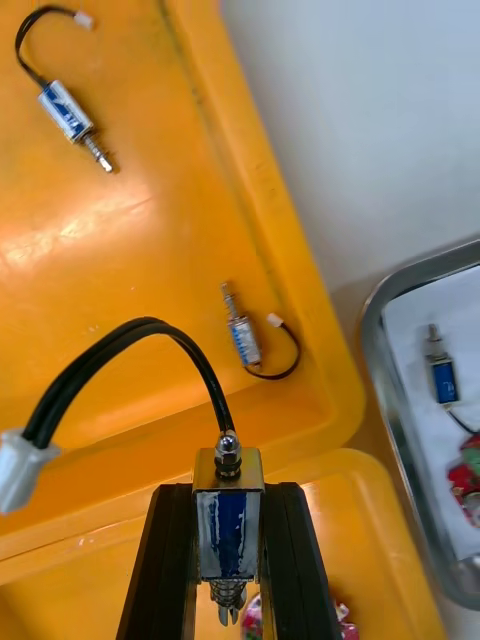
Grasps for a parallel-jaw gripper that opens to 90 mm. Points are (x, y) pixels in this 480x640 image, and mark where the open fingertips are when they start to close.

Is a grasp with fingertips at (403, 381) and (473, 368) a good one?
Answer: Yes

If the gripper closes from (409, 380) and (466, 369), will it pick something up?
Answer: Yes

